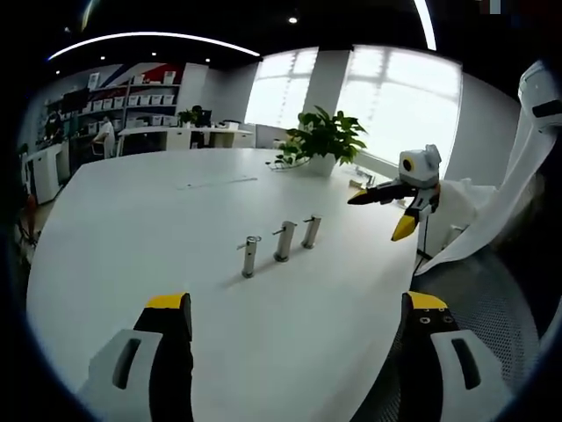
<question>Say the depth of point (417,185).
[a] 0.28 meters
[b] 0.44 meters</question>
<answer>[a]</answer>
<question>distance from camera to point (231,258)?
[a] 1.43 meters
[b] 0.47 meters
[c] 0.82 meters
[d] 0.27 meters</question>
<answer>[d]</answer>
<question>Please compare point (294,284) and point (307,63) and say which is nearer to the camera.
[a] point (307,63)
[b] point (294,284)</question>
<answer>[b]</answer>
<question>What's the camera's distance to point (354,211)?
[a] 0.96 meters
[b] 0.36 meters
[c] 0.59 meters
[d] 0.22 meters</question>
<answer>[c]</answer>
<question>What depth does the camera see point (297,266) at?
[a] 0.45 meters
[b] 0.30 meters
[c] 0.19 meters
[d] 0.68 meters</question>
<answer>[b]</answer>
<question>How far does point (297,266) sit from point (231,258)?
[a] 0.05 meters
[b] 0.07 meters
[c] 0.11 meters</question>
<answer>[c]</answer>
